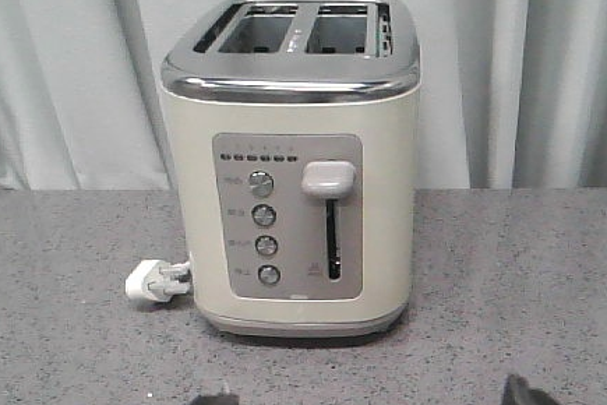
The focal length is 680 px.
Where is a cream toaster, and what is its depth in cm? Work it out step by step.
Location: (290, 91)
Edges: (175, 166), (415, 166)
Size in the image = 415 − 175 = 240 px
Real size ≈ 14.1 cm
Distance from the camera = focal length × real size ÷ size in the image = 680 × 14.1 ÷ 240 = 40.0 cm
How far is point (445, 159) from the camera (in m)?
0.664
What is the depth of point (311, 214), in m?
0.400
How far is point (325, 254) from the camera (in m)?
0.416
